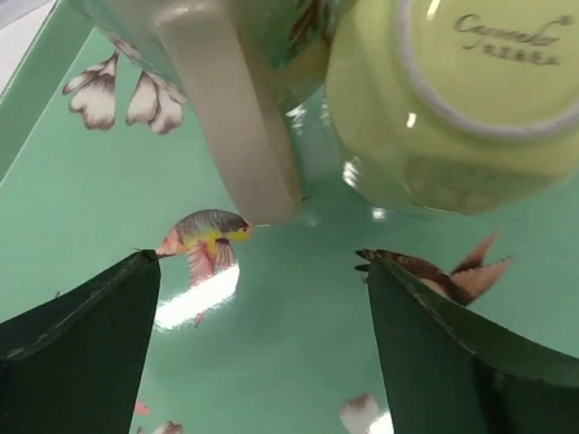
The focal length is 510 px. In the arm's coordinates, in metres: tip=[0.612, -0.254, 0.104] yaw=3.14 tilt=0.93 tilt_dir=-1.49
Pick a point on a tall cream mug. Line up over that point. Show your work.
Tall cream mug: pixel (222, 87)
Spot straight below the gripper: (286, 254)
Gap right in the picture ≈ -0.006 m
Gap up in the picture ≈ 0.046 m
Picture right, in the arm's axes = (cos(yaw), sin(yaw)) = (cos(3.14), sin(3.14)) = (-1.000, 0.002)
Picture up, in the arm's axes = (-sin(yaw), cos(yaw)) = (-0.002, -1.000)
Move = gap right × picture right + gap up × picture up = -0.006 × (-1.000, 0.002) + 0.046 × (-0.002, -1.000) = (0.006, -0.046) m
New position = tip + move = (0.612, -0.254) + (0.006, -0.046) = (0.618, -0.300) m
Distance to move = √(0.006² + (-0.046)²) = 0.046 m
Already lined up (within 0.02 m)? 0.046 ≥ 0.02, so no
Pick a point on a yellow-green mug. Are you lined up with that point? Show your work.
Yellow-green mug: pixel (500, 34)
Spot straight below the gripper: (286, 254)
Gap right in the picture ≈ 0.056 m
Gap up in the picture ≈ 0.051 m
Picture right, in the arm's axes = (cos(yaw), sin(yaw)) = (cos(3.14), sin(3.14)) = (-1.000, 0.002)
Picture up, in the arm's axes = (-sin(yaw), cos(yaw)) = (-0.002, -1.000)
Move = gap right × picture right + gap up × picture up = 0.056 × (-1.000, 0.002) + 0.051 × (-0.002, -1.000) = (-0.056, -0.051) m
New position = tip + move = (0.612, -0.254) + (-0.056, -0.051) = (0.556, -0.305) m
Distance to move = √((-0.056)² + (-0.051)²) = 0.076 m
Lined up (within 0.02 m)? 0.076 ≥ 0.02, so no
